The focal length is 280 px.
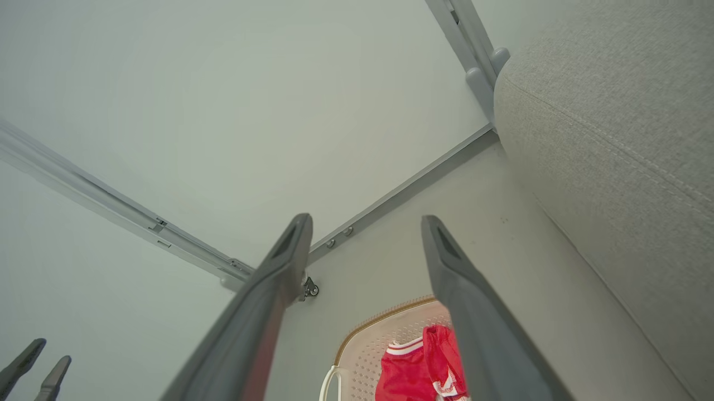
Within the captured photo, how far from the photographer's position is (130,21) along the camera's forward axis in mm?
531

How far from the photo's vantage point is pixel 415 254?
70.5 centimetres

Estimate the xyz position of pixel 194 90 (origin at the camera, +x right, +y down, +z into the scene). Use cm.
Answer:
(-37.8, -25.4, 62.6)

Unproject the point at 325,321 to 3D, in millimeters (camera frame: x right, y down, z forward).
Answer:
(-91, 351, 782)

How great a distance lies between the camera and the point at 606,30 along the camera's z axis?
250mm

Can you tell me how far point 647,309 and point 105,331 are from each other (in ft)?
2.90

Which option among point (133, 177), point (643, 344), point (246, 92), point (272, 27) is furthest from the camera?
point (133, 177)

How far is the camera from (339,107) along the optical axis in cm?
66.9

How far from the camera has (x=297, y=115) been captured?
674mm

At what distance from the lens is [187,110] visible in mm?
653

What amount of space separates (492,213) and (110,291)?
89.9 cm

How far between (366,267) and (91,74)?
32.29 inches

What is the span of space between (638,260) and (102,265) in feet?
3.04

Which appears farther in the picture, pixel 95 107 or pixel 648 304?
pixel 95 107

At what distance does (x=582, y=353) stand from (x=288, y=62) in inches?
29.18

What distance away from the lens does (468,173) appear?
755 mm

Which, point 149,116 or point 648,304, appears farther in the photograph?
point 149,116

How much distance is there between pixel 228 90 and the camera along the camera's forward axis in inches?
24.88

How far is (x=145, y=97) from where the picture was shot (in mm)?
626

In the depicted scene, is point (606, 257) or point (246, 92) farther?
point (246, 92)

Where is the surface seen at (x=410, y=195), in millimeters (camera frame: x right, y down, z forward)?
(170, -11, 865)

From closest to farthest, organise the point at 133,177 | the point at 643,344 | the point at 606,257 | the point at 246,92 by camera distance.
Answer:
the point at 606,257 → the point at 643,344 → the point at 246,92 → the point at 133,177

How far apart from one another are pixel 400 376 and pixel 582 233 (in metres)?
0.34
